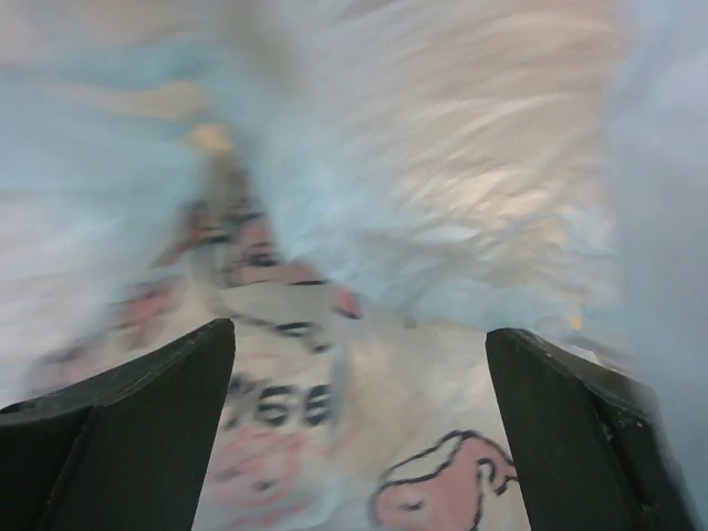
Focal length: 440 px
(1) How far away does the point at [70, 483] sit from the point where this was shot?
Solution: 66 millimetres
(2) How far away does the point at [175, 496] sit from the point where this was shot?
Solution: 102 millimetres
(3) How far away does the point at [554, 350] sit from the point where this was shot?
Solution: 110 millimetres
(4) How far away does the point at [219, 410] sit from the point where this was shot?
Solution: 134 millimetres
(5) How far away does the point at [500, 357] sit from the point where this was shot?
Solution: 133 millimetres
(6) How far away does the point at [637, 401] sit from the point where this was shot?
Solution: 77 millimetres
